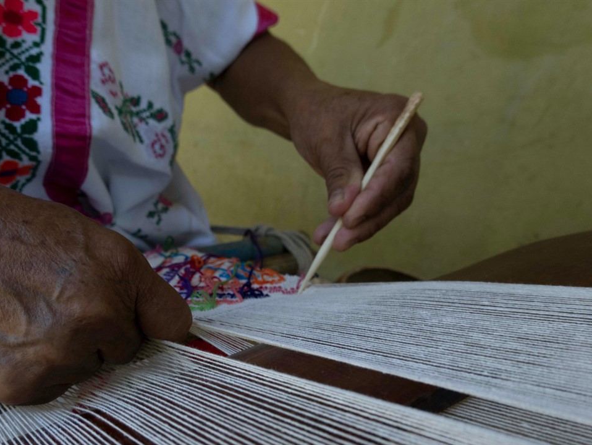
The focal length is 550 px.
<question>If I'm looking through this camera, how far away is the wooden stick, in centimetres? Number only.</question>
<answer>37.8</answer>
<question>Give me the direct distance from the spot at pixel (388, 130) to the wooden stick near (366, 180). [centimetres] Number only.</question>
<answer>3.8</answer>
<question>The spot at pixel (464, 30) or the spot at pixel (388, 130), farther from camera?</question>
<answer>spot at pixel (464, 30)</answer>
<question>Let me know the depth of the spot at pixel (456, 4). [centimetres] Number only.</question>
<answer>49.7</answer>
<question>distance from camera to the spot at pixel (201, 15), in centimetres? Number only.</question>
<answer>44.6</answer>
